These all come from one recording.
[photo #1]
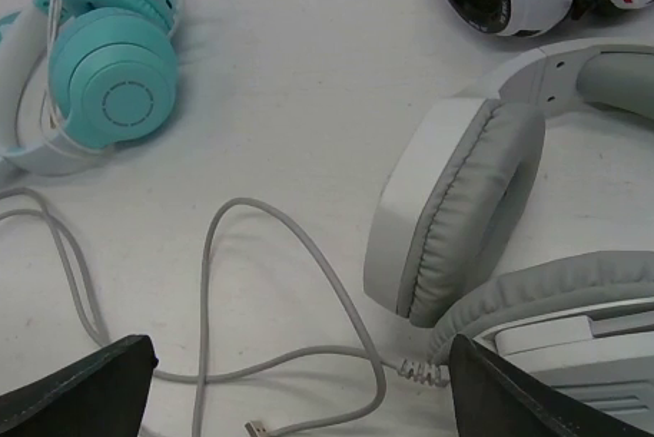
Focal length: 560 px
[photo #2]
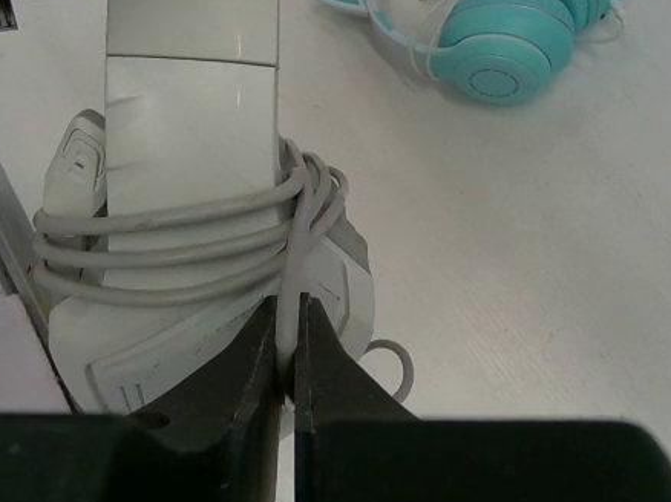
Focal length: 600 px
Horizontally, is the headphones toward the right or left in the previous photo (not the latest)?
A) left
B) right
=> A
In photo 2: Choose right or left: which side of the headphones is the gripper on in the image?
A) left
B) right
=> A
